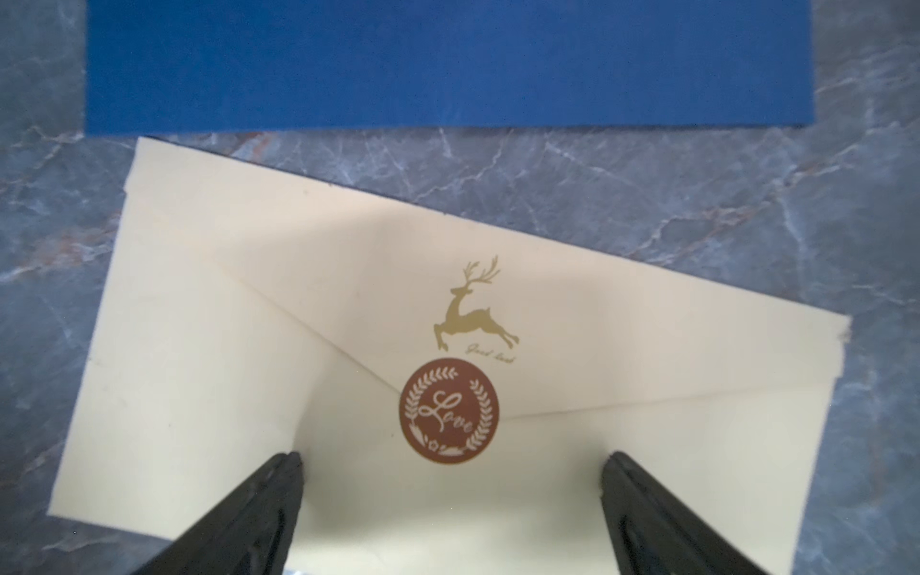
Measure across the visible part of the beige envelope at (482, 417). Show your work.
True span ≈ 22.3 cm
Endpoints: (95, 325), (807, 494)
Span in the image = √((807 - 95)² + (494 - 325)²) = 732 px
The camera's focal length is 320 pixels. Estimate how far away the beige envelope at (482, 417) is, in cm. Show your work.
Depth = focal length · true span / span in the image = 320 · 22.3 / 732 = 9.7 cm
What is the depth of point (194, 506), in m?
0.098
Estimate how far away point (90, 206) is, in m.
0.099
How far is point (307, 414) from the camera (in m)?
0.098
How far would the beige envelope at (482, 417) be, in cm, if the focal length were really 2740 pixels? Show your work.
Depth = focal length · true span / span in the image = 2740 · 22.3 / 732 = 83.5 cm
